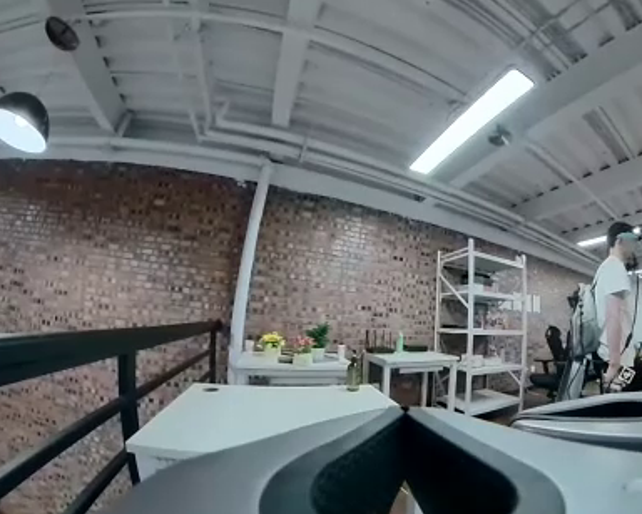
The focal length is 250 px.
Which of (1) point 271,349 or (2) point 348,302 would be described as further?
(2) point 348,302

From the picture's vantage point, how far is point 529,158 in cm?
198.6

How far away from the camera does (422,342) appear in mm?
2451

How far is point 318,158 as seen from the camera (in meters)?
2.249

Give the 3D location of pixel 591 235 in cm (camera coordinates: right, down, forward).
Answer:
(448.8, -55.9, 274.3)

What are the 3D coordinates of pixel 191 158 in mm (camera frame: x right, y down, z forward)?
(-1233, -918, 2346)

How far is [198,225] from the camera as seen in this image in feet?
7.459

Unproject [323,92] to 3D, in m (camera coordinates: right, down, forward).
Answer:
(-0.041, -1.321, 1.934)

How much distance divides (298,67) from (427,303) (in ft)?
7.991

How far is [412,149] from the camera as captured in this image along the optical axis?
7.820 feet

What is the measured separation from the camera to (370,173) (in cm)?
233.3

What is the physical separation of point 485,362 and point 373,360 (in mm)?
1249

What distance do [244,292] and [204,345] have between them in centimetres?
58.1

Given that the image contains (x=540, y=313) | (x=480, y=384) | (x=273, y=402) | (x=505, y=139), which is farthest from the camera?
(x=540, y=313)

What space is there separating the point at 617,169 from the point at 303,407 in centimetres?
361.1

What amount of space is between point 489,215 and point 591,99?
6.093 feet

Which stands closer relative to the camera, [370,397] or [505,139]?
[370,397]

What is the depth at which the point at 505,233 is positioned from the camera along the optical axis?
305.0 cm

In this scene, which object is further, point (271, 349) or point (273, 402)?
point (271, 349)

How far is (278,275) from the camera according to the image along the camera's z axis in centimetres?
231.8

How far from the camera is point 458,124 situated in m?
1.366

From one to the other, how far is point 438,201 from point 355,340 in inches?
74.30

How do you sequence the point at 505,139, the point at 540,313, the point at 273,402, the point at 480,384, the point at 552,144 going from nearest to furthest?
the point at 273,402 < the point at 505,139 < the point at 552,144 < the point at 480,384 < the point at 540,313
